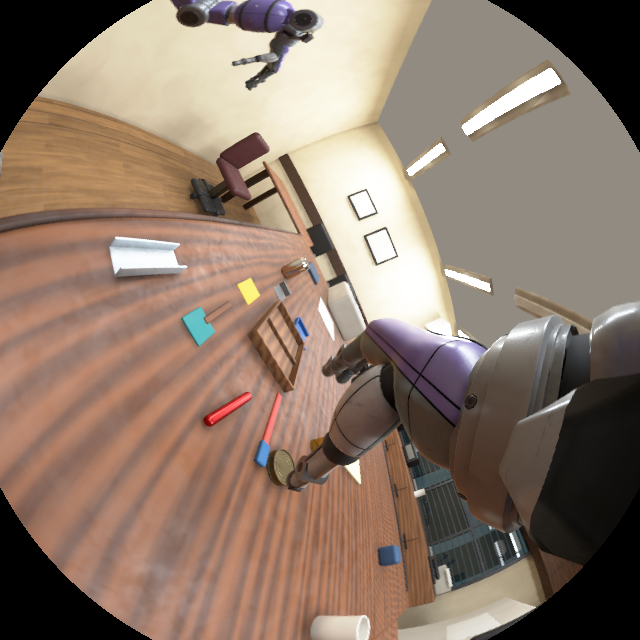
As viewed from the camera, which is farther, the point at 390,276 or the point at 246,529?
the point at 390,276

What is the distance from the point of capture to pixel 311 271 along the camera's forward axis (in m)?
1.675

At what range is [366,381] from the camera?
0.289 feet

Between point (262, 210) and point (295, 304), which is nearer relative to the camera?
point (295, 304)

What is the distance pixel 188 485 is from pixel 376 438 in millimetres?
252

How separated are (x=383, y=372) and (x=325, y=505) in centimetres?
57.2

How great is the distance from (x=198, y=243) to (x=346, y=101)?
11.423ft

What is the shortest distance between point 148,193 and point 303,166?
10.112 ft

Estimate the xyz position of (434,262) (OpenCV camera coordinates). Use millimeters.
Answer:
(2278, -1144, 3818)

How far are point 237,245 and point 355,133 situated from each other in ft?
13.716

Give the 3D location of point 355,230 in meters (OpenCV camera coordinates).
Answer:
(0.649, -1.635, 3.713)

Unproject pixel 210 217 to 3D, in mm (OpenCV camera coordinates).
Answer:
(-295, -276, 491)

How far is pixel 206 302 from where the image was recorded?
0.375 metres

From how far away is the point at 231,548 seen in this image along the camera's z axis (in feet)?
0.511

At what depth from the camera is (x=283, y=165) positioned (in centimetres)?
327.9

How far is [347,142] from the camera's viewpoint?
3093 mm

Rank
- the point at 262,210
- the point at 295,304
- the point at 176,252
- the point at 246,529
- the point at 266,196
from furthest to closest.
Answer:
the point at 262,210 → the point at 266,196 → the point at 295,304 → the point at 176,252 → the point at 246,529

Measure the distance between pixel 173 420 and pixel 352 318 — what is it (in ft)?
5.707

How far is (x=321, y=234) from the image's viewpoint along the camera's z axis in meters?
3.178

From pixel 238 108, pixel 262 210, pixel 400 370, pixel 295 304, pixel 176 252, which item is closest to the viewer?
pixel 400 370

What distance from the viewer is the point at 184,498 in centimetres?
15.7

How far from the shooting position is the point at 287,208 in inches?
90.01
